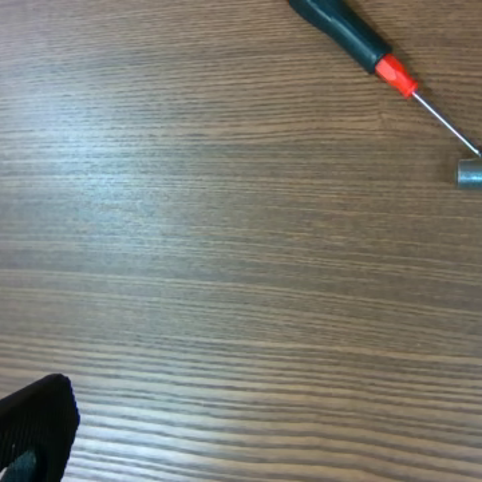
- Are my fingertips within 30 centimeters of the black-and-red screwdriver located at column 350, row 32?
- yes
